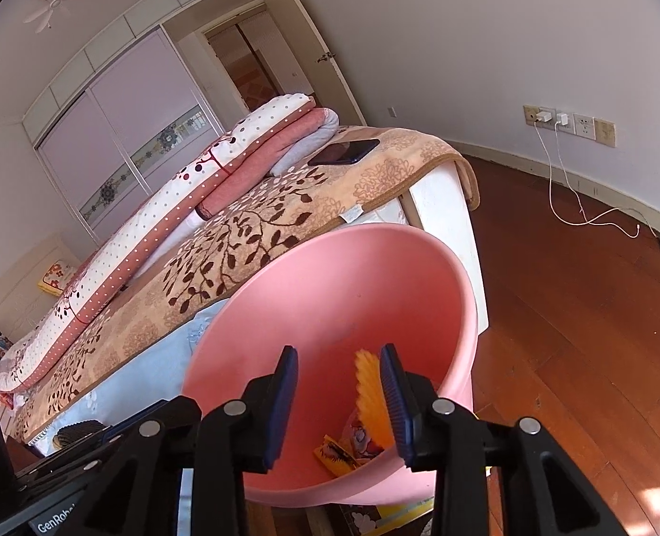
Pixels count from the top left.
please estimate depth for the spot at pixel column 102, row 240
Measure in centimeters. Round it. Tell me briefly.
The spot at pixel column 102, row 240 sits 230 centimeters from the camera.
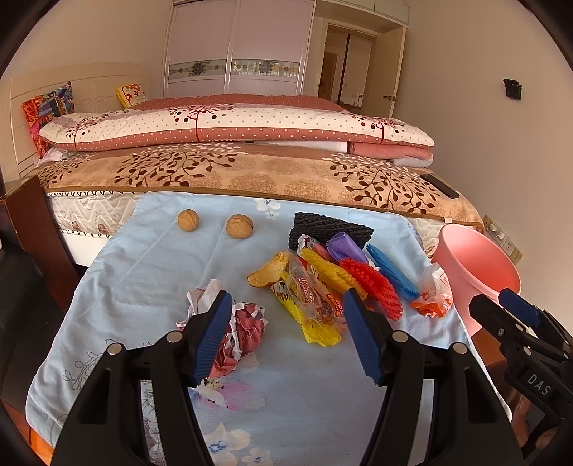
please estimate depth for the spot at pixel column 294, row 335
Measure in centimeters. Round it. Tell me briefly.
The spot at pixel column 294, row 335 sits 20 centimeters from the camera.
